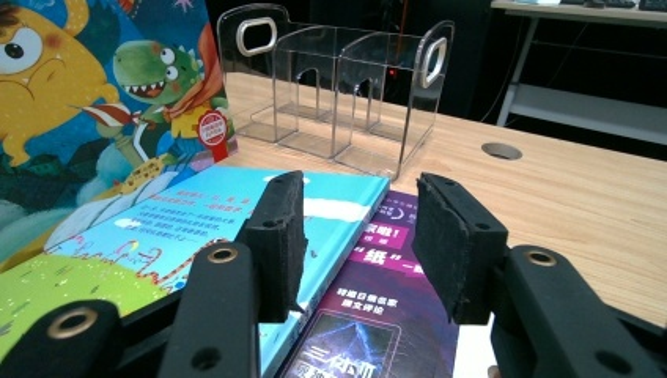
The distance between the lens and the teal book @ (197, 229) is 9.0 in.
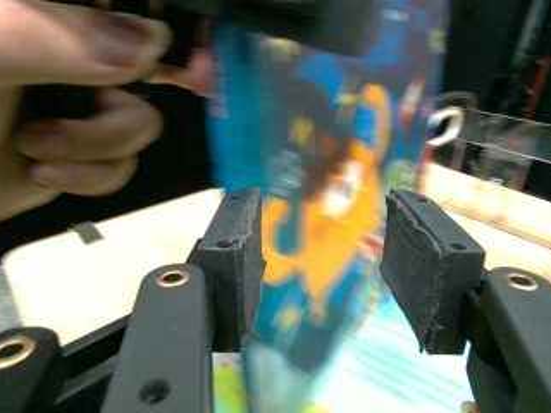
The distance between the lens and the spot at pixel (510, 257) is 15.2 in.
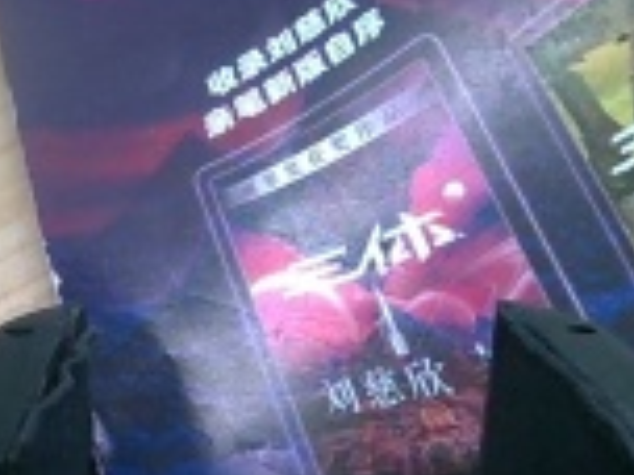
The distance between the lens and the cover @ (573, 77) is 4.6 in.
